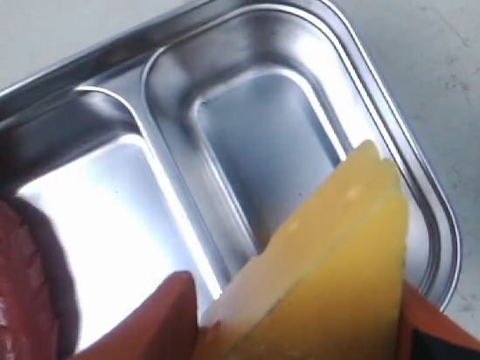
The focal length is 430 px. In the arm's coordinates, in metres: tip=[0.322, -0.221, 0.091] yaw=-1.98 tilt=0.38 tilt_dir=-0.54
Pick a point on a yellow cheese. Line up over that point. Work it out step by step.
Yellow cheese: at (318, 306)
Where the gripper would land: (284, 304)
Gap right in the image ≈ 0.006 m
Gap up in the image ≈ 0.007 m
Image right, in the arm's axes = (cos(yaw), sin(yaw)) = (cos(-1.98), sin(-1.98)) = (-0.398, -0.917)
Image up, in the arm's axes = (-sin(yaw), cos(yaw)) = (0.917, -0.398)
Move = gap right × image right + gap up × image up = 0.006 × (-0.398, -0.917) + 0.007 × (0.917, -0.398) = (0.004, -0.008) m
Target = tip + move = (0.322, -0.221) + (0.004, -0.008) = (0.326, -0.229) m
Distance to move = √(0.004² + (-0.008)²) = 0.009 m
Lined up already (within 0.02 m)? 0.009 < 0.02, so yes
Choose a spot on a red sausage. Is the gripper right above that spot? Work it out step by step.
Red sausage: at (20, 297)
Where the gripper would land: (284, 304)
Gap right in the image ≈ -0.113 m
Gap up in the image ≈ -0.014 m
Image right, in the arm's axes = (cos(yaw), sin(yaw)) = (cos(-1.98), sin(-1.98)) = (-0.398, -0.917)
Image up, in the arm's axes = (-sin(yaw), cos(yaw)) = (0.917, -0.398)
Move = gap right × image right + gap up × image up = -0.113 × (-0.398, -0.917) + (-0.014) × (0.917, -0.398) = (0.032, 0.109) m
Target = tip + move = (0.322, -0.221) + (0.032, 0.109) = (0.354, -0.112) m
Distance to move = √(0.032² + 0.109²) = 0.114 m
Lined up (within 0.02 m)? 0.114 ≥ 0.02, so no
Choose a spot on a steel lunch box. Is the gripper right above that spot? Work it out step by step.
Steel lunch box: at (434, 230)
Where the gripper would land: (284, 304)
Gap right in the image ≈ 0.060 m
Gap up in the image ≈ 0.018 m
Image right, in the arm's axes = (cos(yaw), sin(yaw)) = (cos(-1.98), sin(-1.98)) = (-0.398, -0.917)
Image up, in the arm's axes = (-sin(yaw), cos(yaw)) = (0.917, -0.398)
Move = gap right × image right + gap up × image up = 0.060 × (-0.398, -0.917) + 0.018 × (0.917, -0.398) = (-0.007, -0.062) m
Target = tip + move = (0.322, -0.221) + (-0.007, -0.062) = (0.315, -0.283) m
Distance to move = √((-0.007)² + (-0.062)²) = 0.062 m
Lined up (within 0.02 m)? 0.062 ≥ 0.02, so no
